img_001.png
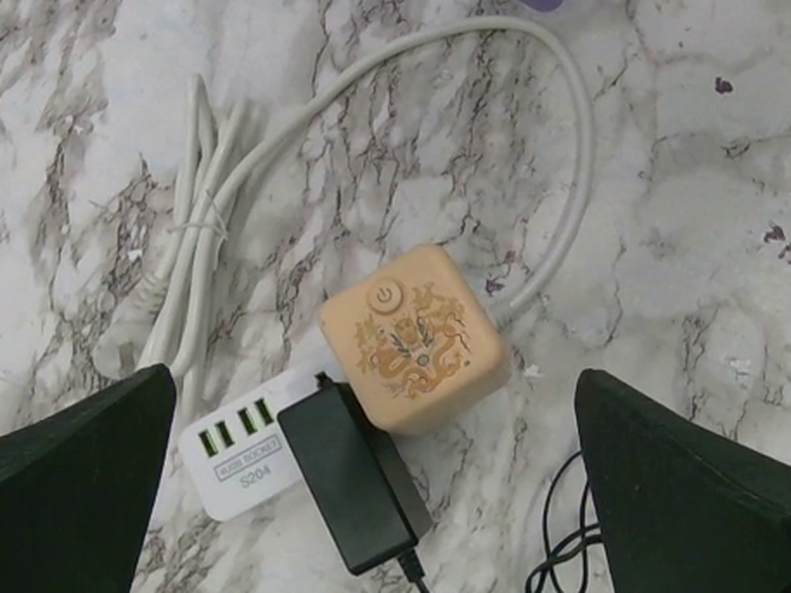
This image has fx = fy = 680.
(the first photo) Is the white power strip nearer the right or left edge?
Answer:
Left
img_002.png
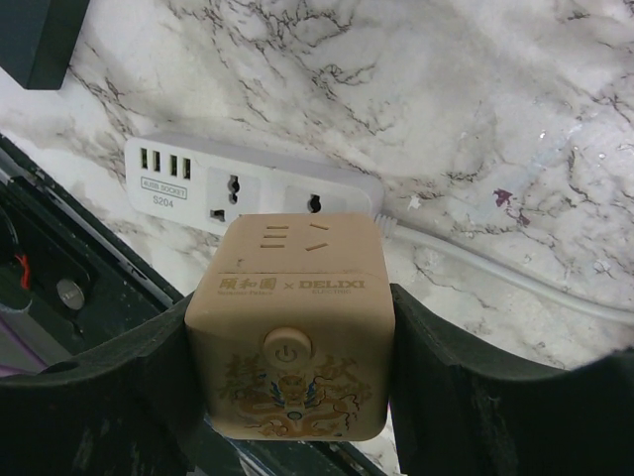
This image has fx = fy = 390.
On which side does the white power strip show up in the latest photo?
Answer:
Left
